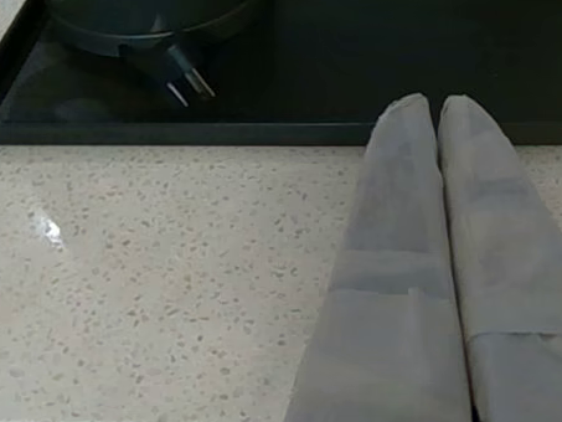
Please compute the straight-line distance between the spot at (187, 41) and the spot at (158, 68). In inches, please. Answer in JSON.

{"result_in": 1.5}

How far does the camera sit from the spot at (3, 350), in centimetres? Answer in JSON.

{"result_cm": 34.1}

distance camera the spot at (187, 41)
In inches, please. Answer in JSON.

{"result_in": 17.5}

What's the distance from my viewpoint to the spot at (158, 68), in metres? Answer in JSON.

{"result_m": 0.416}

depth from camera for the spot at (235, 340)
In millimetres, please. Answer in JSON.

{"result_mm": 331}

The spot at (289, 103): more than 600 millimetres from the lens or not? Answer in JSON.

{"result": false}

